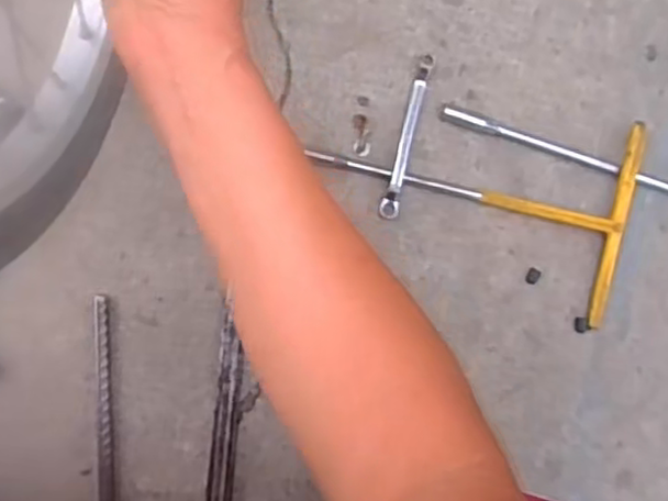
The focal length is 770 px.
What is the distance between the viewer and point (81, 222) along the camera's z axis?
591 millimetres

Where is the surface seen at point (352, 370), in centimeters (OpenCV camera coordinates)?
(0.8, 5.2, 33.4)

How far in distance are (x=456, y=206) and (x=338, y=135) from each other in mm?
114

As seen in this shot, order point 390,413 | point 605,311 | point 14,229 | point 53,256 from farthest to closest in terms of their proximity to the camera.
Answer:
point 605,311 > point 53,256 > point 14,229 > point 390,413

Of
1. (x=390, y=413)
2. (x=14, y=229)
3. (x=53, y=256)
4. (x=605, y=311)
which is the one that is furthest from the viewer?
(x=605, y=311)

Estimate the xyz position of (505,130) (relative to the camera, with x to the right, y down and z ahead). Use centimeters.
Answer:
(14.3, -10.0, 63.2)

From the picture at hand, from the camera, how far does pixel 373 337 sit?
0.33 meters

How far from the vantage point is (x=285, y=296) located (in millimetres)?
344

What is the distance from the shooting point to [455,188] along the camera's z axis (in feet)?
2.05

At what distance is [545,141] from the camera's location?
647mm

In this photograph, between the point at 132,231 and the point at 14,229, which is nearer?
the point at 14,229

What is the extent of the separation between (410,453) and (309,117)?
1.200 ft

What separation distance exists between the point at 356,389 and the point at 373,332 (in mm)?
26

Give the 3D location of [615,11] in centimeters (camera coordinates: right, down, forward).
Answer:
(24.6, -20.9, 65.8)

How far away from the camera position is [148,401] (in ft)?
2.01

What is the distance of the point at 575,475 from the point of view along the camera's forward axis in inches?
25.86

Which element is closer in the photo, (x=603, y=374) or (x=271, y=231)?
(x=271, y=231)

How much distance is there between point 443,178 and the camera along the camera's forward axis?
25.19 inches

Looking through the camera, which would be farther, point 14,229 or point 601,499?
point 601,499

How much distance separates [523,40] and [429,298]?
0.23 metres

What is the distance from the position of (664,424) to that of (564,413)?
0.10 metres

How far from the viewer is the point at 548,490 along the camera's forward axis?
2.150 ft

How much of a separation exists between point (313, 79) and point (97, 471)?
0.35 metres
